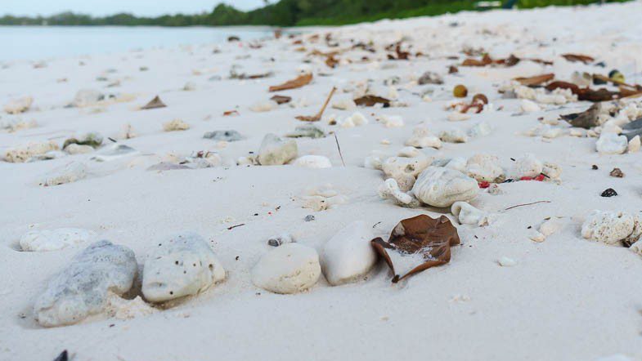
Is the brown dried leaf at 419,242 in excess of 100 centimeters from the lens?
No.
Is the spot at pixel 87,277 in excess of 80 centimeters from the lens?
No.
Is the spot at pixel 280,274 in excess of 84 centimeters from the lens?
No.
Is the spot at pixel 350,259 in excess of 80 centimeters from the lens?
No.
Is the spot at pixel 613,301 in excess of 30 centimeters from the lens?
Yes.
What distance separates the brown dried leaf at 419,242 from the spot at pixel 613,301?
Somewhere around 19.3 centimeters.
